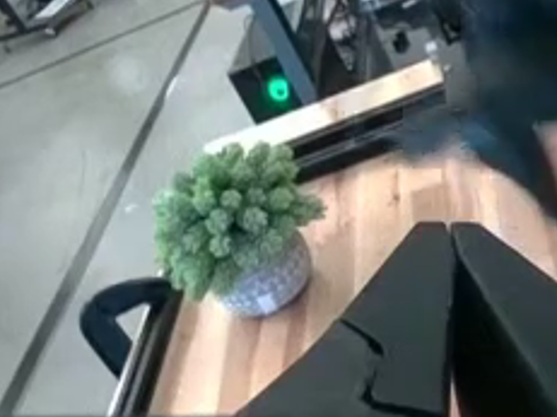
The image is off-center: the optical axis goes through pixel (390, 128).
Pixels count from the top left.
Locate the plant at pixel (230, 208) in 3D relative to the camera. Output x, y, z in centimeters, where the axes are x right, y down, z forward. (-12.5, 6.4, 61.4)
